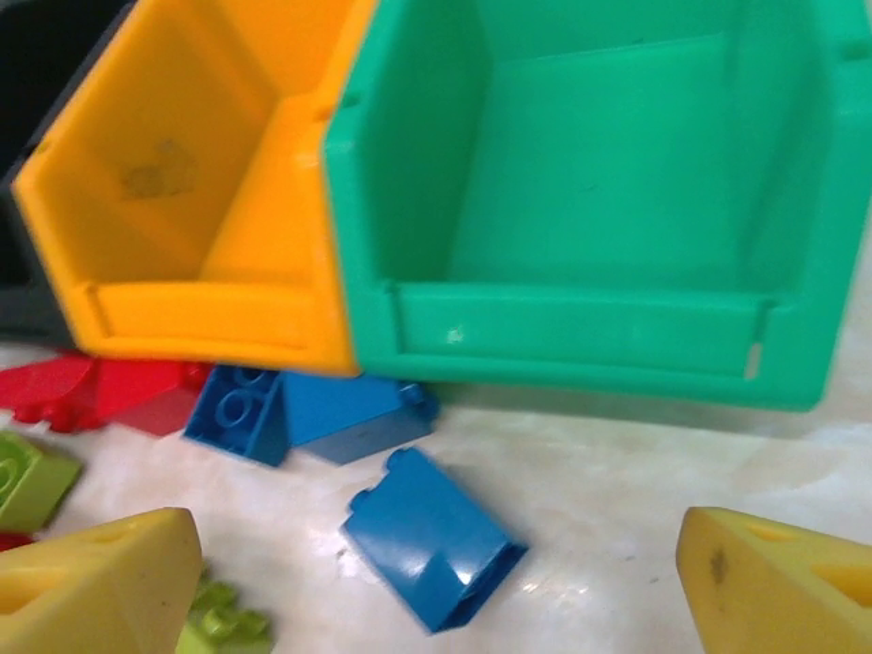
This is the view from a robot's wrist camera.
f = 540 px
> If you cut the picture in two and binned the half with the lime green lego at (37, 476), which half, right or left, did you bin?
left
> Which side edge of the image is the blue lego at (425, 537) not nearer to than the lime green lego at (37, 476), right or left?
left
